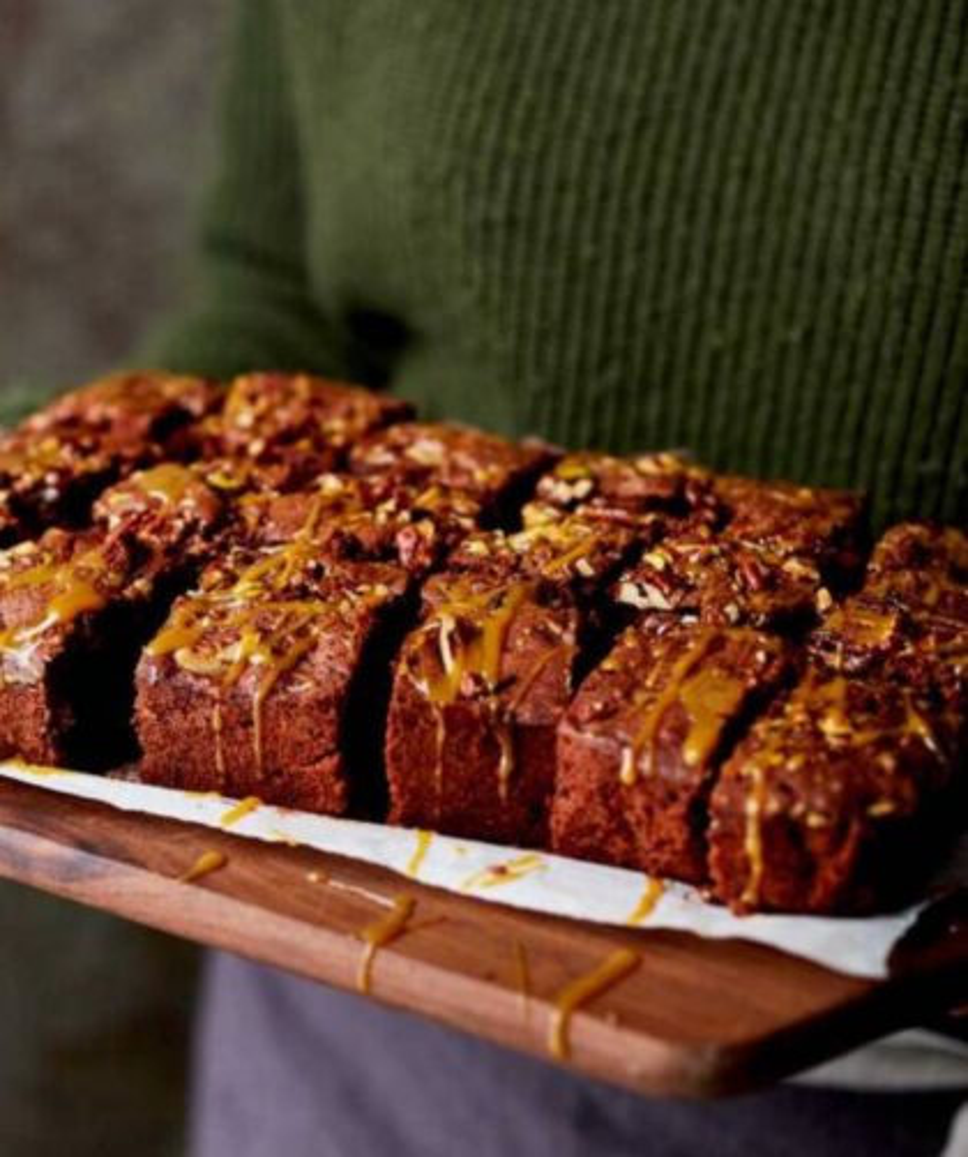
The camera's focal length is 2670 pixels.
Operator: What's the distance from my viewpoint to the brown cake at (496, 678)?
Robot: The depth is 24.2 inches.
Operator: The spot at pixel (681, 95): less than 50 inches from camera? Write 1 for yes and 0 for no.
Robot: 1
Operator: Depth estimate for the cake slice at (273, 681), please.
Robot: It's roughly 24.6 inches from the lens.
